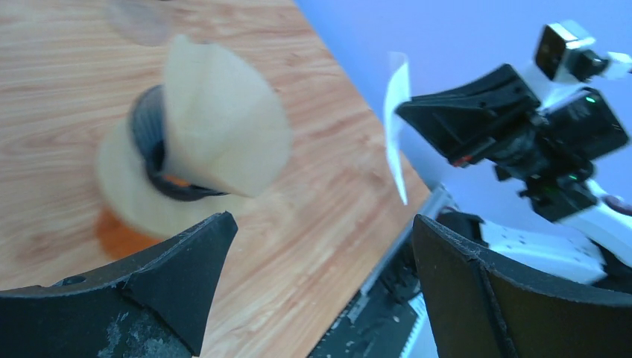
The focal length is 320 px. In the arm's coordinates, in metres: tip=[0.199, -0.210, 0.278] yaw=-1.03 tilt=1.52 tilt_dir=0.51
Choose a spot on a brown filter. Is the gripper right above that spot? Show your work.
Brown filter: at (224, 127)
Going straight down, the gripper lands at: (167, 322)
Gap right in the picture ≈ -0.042 m, ignoring height (the point only appears right of the landing spot because of the viewpoint)
Gap up in the picture ≈ 0.071 m
Picture right, in the arm's axes = (cos(yaw), sin(yaw)) = (cos(-1.03), sin(-1.03)) = (0.515, -0.857)
Picture up, in the arm's axes = (-sin(yaw), cos(yaw)) = (0.857, 0.515)
Move = gap right × picture right + gap up × picture up = -0.042 × (0.515, -0.857) + 0.071 × (0.857, 0.515) = (0.039, 0.073) m
Target = tip + move = (0.199, -0.210) + (0.039, 0.073) = (0.238, -0.137) m
Length of the move = √(0.039² + 0.073²) = 0.083 m
Lined up (within 0.02 m)? 0.083 ≥ 0.02, so no
